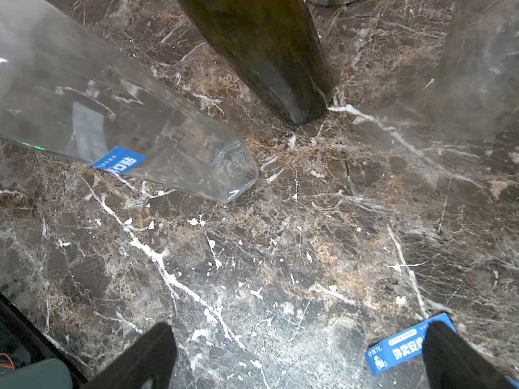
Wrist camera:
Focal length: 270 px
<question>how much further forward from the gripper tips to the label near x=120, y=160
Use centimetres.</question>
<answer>Roughly 9.7cm ahead of the tips.</answer>
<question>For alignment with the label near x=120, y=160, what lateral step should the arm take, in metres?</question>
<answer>About 0.115m to the left, I think.</answer>
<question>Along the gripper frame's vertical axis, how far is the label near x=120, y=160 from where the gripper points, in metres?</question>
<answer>The gripper should go 0.022m up.</answer>
